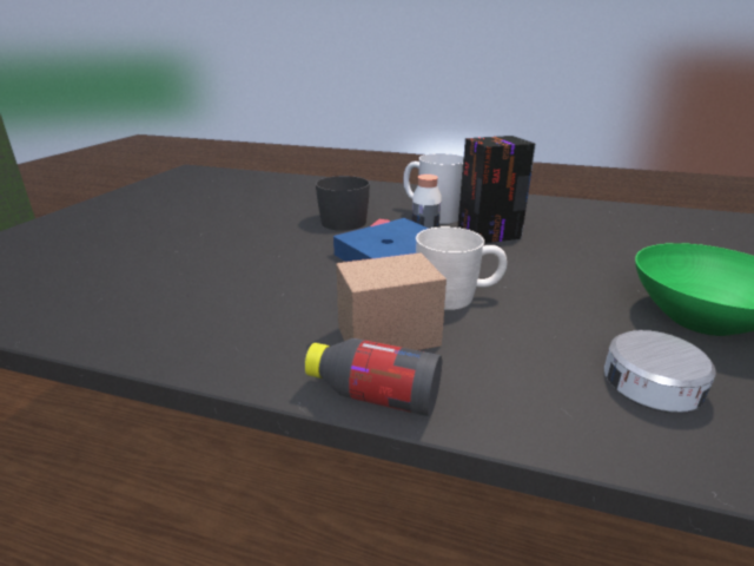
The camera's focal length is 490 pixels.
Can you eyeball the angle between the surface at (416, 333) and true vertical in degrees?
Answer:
approximately 0°
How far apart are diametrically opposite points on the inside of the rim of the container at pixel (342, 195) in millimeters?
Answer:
approximately 86mm
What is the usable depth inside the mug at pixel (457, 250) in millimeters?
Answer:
approximately 73mm
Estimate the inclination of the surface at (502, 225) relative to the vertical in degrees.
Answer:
approximately 0°
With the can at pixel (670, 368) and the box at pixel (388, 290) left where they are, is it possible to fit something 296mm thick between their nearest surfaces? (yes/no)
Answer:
no
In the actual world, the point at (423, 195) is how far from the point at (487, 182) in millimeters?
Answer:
approximately 98mm
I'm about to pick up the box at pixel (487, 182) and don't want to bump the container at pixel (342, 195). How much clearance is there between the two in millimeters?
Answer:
approximately 149mm
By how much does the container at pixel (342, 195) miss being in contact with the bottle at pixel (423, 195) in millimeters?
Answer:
approximately 78mm
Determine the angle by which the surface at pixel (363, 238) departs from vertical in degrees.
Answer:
approximately 90°
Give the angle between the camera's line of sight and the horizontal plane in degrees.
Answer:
approximately 27°
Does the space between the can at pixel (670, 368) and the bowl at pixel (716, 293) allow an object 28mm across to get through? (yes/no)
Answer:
yes
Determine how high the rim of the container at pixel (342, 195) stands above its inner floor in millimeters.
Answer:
approximately 65mm
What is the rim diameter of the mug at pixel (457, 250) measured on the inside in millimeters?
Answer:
approximately 77mm
